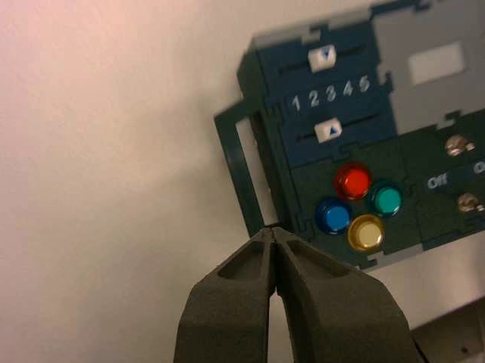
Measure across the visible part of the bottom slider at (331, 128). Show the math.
Actual span ≈ 2.0 cm
Endpoints: (316, 134), (341, 126)
Span in pixels = √((341 − 316)² + (134 − 126)²) = 26 px
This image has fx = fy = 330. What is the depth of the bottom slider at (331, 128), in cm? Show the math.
Distance from the camera = focal length × actual span ÷ span in pixels = 330 × 2.0 ÷ 26 = 25.4 cm
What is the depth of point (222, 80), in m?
0.336
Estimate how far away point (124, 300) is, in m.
0.351
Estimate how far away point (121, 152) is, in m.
0.332
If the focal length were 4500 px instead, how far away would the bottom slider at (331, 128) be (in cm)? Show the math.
Distance from the camera = focal length × actual span ÷ span in pixels = 4500 × 2.0 ÷ 26 = 346.2 cm
